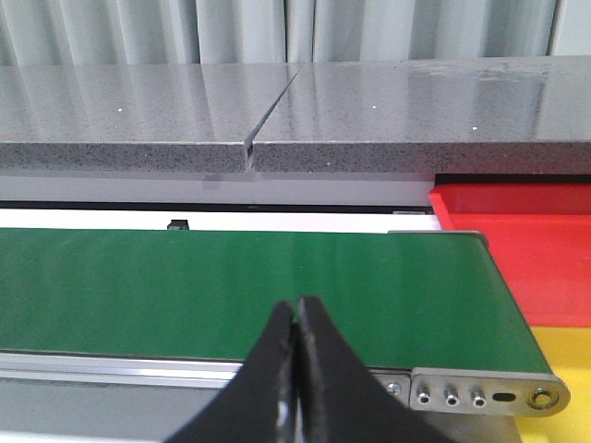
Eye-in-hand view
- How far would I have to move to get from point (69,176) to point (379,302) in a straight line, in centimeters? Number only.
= 46.7
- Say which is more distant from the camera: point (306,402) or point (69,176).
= point (69,176)
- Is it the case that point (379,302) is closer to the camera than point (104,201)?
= Yep
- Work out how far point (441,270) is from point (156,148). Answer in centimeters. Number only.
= 36.8
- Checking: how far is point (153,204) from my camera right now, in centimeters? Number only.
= 60.6
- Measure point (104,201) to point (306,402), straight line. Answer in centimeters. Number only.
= 58.6
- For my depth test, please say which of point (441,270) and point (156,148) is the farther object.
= point (156,148)
